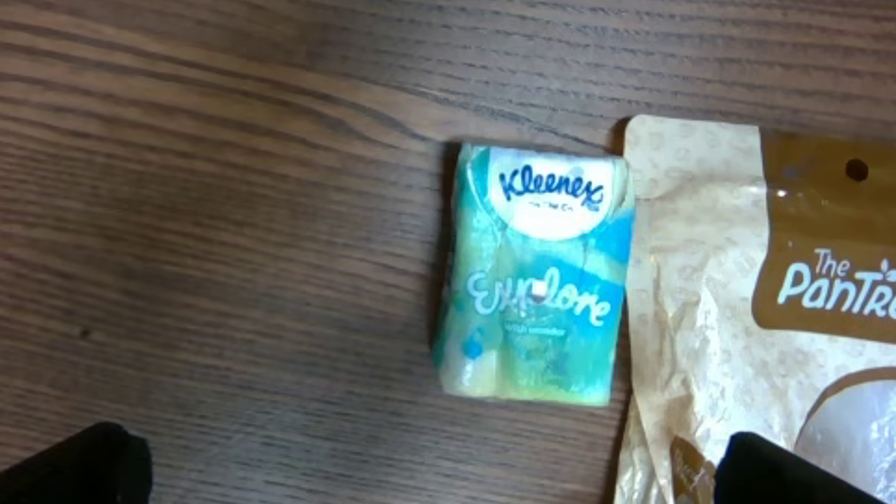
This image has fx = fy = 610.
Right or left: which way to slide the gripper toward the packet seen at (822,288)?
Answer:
For the packet seen at (822,288), it's right.
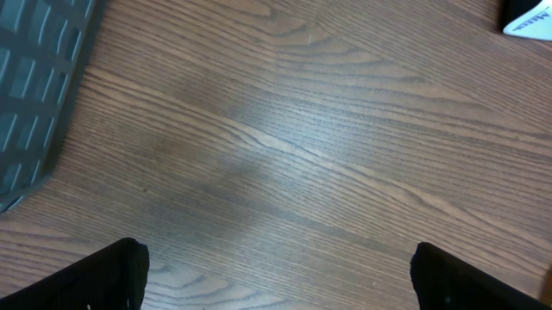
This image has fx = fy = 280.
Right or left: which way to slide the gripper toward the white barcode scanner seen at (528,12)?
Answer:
For the white barcode scanner seen at (528,12), it's right.
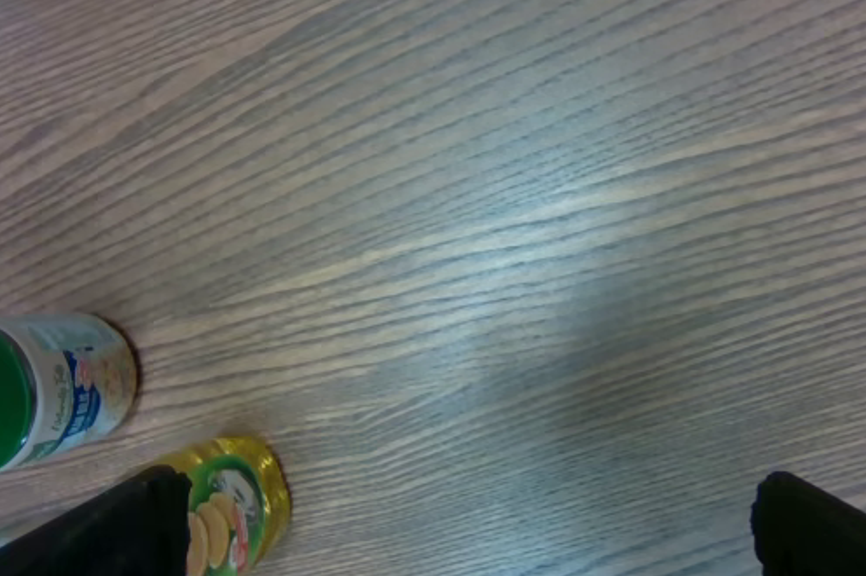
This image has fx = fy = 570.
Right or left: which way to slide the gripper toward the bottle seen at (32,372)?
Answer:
For the bottle seen at (32,372), it's left.
